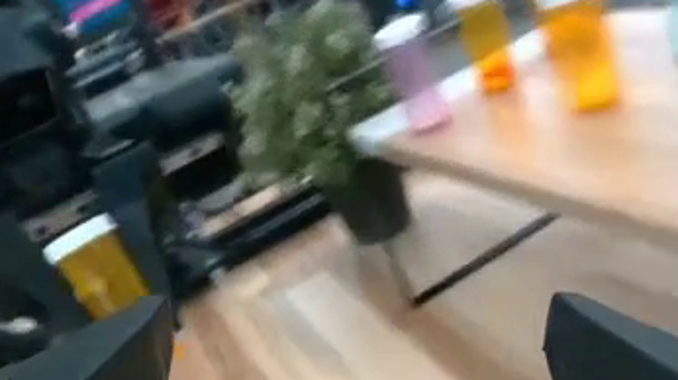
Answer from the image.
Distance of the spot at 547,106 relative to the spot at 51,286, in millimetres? 258 millimetres
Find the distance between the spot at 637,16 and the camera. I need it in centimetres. 41.3 centimetres
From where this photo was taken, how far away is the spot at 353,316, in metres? 0.510 metres
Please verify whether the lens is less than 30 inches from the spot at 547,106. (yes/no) yes
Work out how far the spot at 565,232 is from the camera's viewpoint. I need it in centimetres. 50.6 centimetres
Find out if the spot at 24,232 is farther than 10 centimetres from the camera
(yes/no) yes
